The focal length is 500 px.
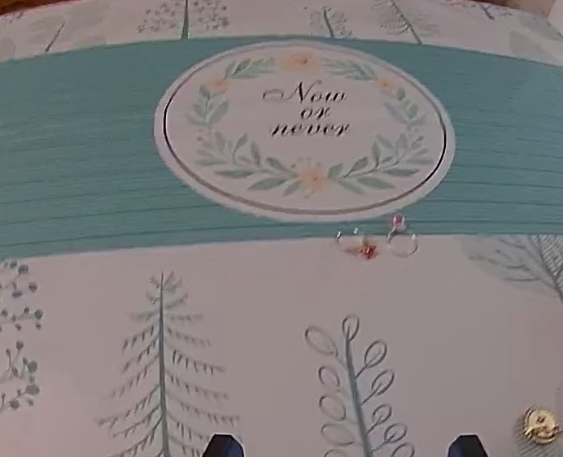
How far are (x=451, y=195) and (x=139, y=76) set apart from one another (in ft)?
0.82

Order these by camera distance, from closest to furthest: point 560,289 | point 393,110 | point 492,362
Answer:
1. point 492,362
2. point 560,289
3. point 393,110

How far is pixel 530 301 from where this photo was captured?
0.25 meters

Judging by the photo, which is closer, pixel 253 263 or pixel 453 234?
pixel 253 263

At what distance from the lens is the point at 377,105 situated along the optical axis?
1.169 feet

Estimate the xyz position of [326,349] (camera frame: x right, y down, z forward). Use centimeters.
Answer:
(2.0, 5.5, 22.5)

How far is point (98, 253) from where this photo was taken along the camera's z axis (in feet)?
0.84

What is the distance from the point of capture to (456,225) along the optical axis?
0.28 meters

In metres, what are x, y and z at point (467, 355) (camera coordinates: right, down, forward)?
(0.090, 0.061, 0.224)

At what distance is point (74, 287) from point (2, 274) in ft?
0.16

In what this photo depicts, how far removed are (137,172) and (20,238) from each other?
81mm

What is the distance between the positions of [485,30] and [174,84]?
330mm

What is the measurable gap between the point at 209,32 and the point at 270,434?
0.35m

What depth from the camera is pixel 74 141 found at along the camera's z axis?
318mm

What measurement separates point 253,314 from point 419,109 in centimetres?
21.2

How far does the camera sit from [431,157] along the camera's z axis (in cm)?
32.0

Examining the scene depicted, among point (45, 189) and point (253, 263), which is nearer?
point (253, 263)

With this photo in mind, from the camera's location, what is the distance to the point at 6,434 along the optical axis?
19.0cm

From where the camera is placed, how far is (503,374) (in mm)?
218

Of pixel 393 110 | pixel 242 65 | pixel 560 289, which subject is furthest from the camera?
pixel 242 65

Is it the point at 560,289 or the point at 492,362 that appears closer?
the point at 492,362

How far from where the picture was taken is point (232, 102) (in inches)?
13.71

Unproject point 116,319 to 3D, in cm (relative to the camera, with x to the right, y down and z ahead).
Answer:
(-8.1, 4.1, 23.2)
